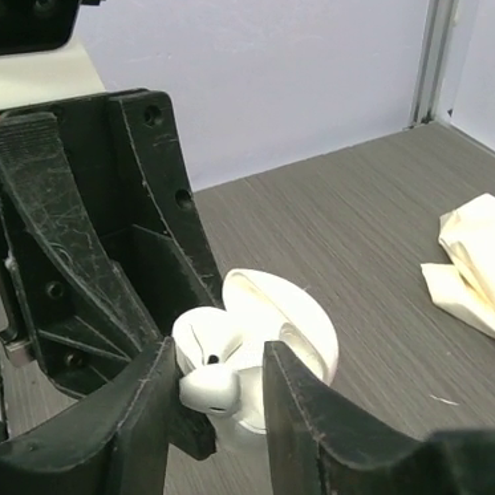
The real-world width of the earbud at (x=210, y=389) is close to 1.4 cm.
The distance from the camera to the earbud at (x=210, y=389) comes out to 14.4 cm.
